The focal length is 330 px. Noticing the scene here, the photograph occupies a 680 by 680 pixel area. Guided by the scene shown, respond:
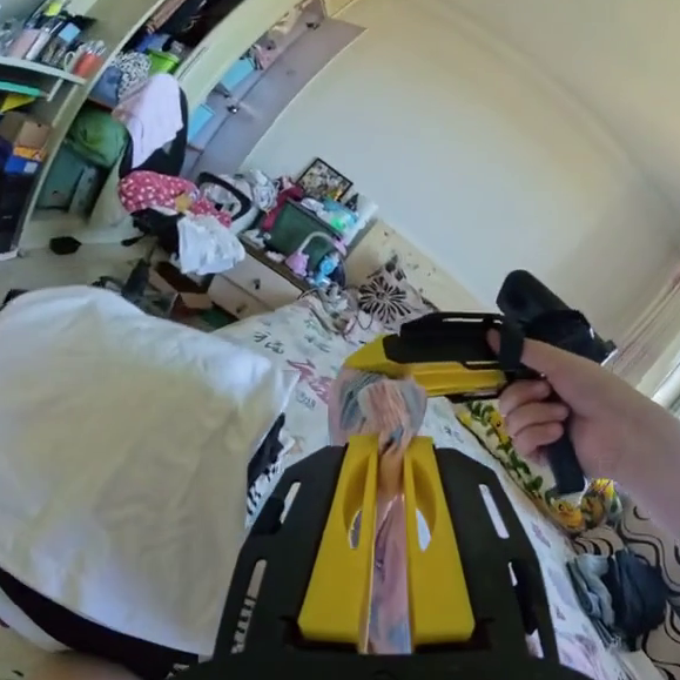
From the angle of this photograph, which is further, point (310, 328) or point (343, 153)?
point (343, 153)

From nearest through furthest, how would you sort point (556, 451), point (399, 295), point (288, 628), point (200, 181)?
point (288, 628) → point (556, 451) → point (200, 181) → point (399, 295)

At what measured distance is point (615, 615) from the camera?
511 millimetres

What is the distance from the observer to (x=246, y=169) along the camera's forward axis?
2.32m

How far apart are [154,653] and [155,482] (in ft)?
0.44

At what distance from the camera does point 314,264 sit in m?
2.00

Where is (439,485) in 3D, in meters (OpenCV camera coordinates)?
(0.029, 0.042, 0.087)

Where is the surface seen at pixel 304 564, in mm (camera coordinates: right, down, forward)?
(-10, 51, 65)

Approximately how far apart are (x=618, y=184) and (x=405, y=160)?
168.8cm

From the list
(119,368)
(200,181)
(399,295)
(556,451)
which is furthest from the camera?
(399,295)

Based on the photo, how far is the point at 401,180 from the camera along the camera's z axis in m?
2.23

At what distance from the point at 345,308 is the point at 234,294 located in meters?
0.65

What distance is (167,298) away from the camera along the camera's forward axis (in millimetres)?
1623

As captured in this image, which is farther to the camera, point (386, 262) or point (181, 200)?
point (386, 262)

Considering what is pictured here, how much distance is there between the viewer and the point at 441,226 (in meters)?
2.24

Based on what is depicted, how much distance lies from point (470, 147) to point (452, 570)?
2.67m

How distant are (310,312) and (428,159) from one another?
1546 mm

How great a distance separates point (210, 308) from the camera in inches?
73.15

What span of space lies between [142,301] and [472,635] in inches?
65.65

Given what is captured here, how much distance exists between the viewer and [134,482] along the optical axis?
179 mm

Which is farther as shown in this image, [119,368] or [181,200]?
[181,200]

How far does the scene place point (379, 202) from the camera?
89.61 inches

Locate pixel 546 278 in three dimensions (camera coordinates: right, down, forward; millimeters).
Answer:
(1492, -532, 2164)
